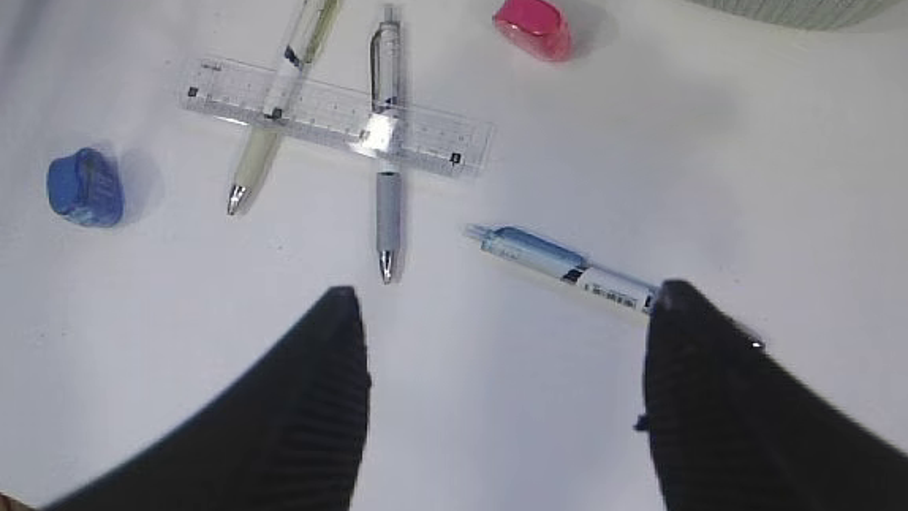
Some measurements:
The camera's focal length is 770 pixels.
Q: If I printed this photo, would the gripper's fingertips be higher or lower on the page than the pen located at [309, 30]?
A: lower
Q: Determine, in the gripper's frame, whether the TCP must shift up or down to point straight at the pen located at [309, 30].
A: down
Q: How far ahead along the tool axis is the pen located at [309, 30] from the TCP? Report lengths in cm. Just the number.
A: 31.4
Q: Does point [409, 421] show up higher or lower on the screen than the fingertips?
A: lower
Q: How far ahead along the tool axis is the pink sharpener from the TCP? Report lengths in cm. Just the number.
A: 26.8
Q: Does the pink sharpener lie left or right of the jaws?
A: right
